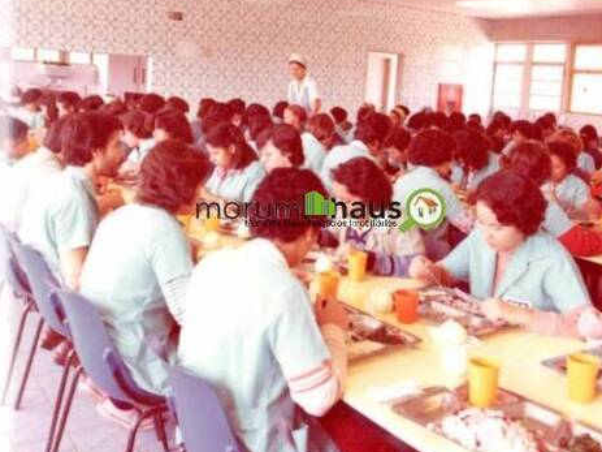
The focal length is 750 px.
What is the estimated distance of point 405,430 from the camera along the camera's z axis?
135 cm

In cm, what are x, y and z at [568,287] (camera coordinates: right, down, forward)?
(76, 17, 211)

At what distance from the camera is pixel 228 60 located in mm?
8588

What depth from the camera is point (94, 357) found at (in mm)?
1882

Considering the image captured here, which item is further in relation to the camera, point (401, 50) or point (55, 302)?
point (401, 50)

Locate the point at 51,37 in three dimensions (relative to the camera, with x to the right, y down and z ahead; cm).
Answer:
(-249, -188, 746)

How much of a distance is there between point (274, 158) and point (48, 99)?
2997mm

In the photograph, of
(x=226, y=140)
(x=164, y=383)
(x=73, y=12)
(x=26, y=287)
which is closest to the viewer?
(x=164, y=383)

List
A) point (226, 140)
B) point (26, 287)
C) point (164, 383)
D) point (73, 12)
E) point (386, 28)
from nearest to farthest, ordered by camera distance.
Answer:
point (164, 383)
point (26, 287)
point (226, 140)
point (73, 12)
point (386, 28)

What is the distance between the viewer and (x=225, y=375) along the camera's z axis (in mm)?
1505

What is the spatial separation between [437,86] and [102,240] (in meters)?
9.14

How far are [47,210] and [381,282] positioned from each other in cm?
112

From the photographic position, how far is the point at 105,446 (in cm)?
248

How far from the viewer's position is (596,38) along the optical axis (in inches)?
377

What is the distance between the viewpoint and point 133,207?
201 centimetres

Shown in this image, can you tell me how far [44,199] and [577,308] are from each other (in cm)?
173

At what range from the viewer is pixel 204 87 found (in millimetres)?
8516

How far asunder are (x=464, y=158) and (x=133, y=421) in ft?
9.02

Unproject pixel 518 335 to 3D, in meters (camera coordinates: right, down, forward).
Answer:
(0.55, 0.28, 1.88)

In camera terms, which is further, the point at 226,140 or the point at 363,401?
the point at 226,140

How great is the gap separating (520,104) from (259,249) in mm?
9869

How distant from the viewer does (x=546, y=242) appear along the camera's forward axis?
2.16 m

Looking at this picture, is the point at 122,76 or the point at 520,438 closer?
the point at 520,438
